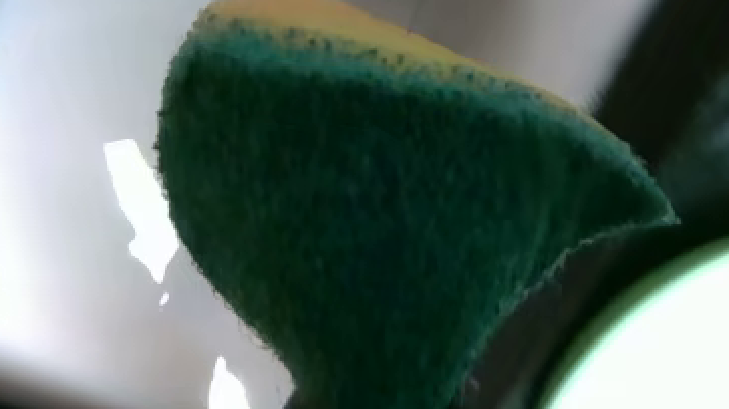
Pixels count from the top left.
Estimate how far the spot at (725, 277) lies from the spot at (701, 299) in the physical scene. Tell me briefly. Looks like 1.1 cm.
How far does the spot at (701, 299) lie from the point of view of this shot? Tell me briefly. It's 23.0 cm away.
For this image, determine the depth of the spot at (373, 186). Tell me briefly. About 6.6 cm from the camera.
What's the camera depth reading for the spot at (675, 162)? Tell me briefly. The spot at (675, 162) sits about 21.0 cm away.
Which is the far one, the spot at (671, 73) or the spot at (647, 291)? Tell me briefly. The spot at (647, 291) is the more distant one.
